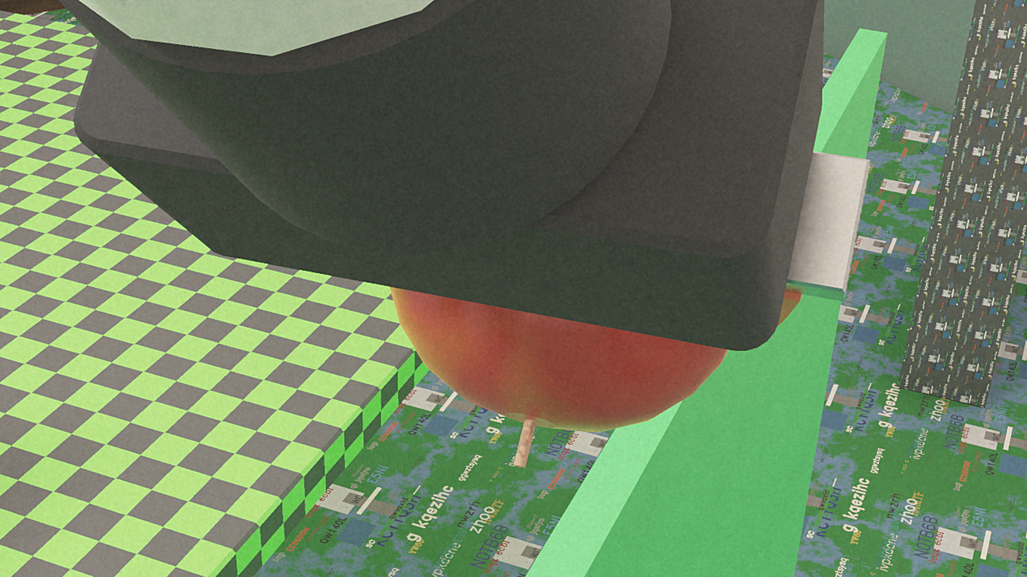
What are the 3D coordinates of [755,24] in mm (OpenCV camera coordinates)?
(33, -36, 199)

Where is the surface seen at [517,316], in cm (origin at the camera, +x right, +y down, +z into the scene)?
(0.1, 0.6, 28.4)

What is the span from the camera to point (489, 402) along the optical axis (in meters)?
0.31

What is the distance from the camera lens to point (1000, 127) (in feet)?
6.06

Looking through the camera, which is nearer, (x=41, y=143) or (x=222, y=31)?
(x=222, y=31)

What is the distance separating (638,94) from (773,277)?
0.04 metres

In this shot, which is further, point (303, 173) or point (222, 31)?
point (303, 173)

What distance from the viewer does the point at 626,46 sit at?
176 mm

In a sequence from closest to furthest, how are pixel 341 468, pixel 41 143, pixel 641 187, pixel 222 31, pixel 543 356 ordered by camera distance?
pixel 222 31 < pixel 641 187 < pixel 543 356 < pixel 341 468 < pixel 41 143

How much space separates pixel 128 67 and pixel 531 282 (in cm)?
8.3

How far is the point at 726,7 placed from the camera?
0.20 m

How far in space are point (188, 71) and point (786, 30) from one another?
0.09 m

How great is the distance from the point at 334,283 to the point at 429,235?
0.76 metres

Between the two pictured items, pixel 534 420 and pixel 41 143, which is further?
pixel 41 143

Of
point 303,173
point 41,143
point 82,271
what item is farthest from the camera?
point 41,143

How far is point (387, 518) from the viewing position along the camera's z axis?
1.80 metres

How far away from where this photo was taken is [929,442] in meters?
1.97

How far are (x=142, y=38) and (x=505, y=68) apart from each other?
0.123 feet

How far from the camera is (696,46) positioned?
199mm

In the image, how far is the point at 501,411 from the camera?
311 mm

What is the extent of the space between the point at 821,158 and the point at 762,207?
0.193 ft

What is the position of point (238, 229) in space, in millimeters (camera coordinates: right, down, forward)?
(-45, -10, 239)

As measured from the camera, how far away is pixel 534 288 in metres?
0.23
